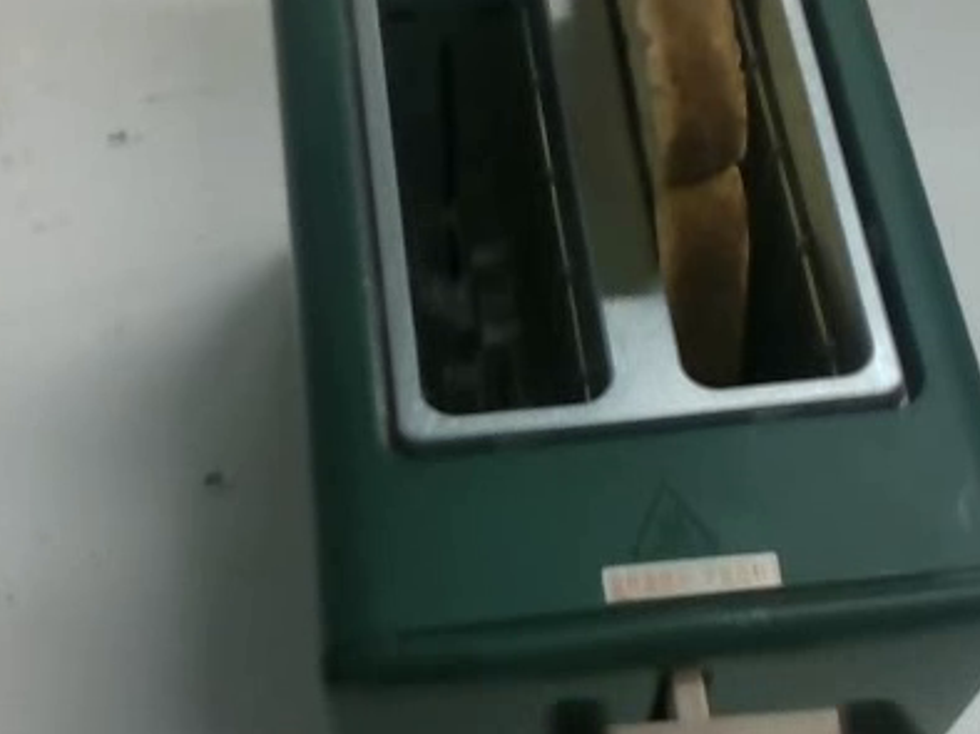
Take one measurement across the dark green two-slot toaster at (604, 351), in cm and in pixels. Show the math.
Actual span ≈ 12.1 cm
Endpoints: (308, 375), (962, 323)
Span in the image = √((962 - 308)² + (375 - 323)²) = 656 px
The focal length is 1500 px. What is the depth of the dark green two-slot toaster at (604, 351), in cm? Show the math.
Depth = focal length × actual span / span in the image = 1500 × 12.1 / 656 = 27.7 cm
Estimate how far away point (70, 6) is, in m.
0.53
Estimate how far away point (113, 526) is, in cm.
43.5
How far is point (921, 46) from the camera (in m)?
0.51
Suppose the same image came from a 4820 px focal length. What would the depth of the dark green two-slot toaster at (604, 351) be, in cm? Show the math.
Depth = focal length × actual span / span in the image = 4820 × 12.1 / 656 = 88.9 cm
